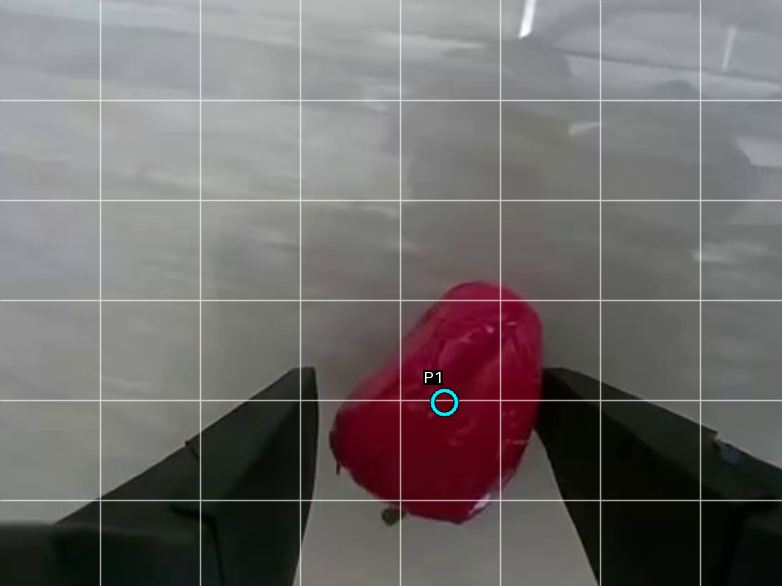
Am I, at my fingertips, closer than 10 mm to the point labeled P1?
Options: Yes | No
No
